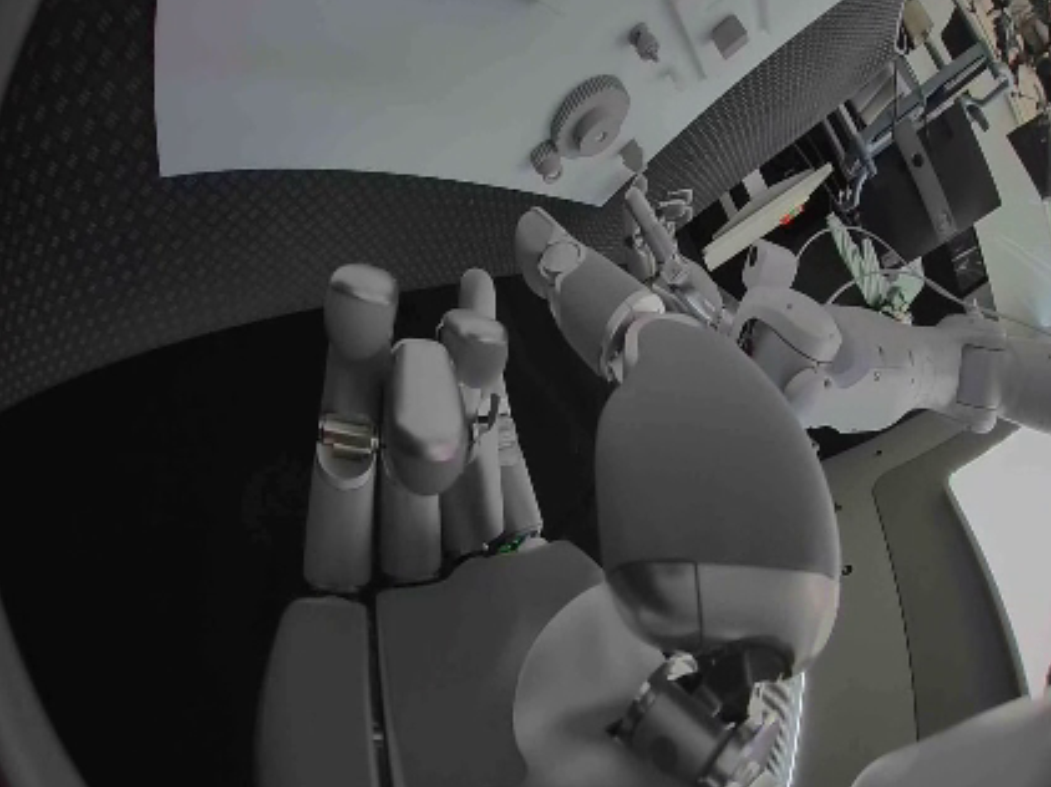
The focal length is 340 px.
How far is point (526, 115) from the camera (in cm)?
19.3
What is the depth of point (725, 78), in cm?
24.9
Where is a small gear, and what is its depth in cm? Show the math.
Position in the image: (591, 118)
Opposite edges: (559, 151), (624, 86)
Size in pixels = √((624 - 559)² + (151 - 86)²) = 92 px
True size ≈ 5.8 cm
Distance = focal length × true size / size in pixels = 340 × 5.8 / 92 = 21.4 cm
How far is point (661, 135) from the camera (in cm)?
30.0
